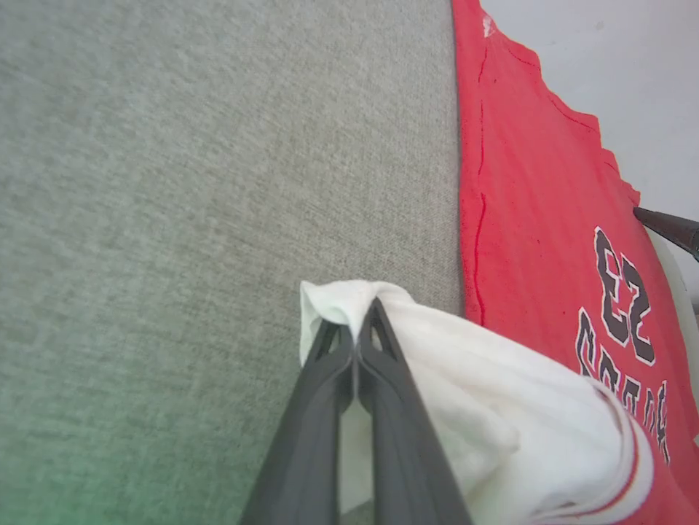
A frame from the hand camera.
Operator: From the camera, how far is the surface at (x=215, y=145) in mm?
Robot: Looks like 96 mm.
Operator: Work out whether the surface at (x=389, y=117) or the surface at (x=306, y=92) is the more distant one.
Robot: The surface at (x=389, y=117).
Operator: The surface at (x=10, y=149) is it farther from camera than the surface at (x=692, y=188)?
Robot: Nope
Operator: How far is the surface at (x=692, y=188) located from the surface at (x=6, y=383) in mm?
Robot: Just about 822 mm.
